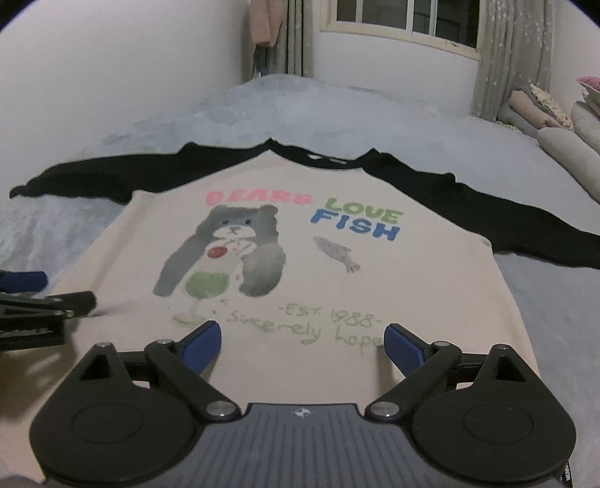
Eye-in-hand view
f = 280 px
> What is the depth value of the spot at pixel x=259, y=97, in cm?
79.5 cm
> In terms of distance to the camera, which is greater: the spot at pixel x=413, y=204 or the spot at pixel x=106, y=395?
The spot at pixel x=413, y=204
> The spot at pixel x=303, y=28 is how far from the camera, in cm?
177.1 cm
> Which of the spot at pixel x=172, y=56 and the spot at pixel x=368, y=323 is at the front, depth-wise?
The spot at pixel x=368, y=323
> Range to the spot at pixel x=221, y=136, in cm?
44.9 cm
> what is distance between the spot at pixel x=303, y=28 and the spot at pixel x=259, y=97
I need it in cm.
174.5 cm
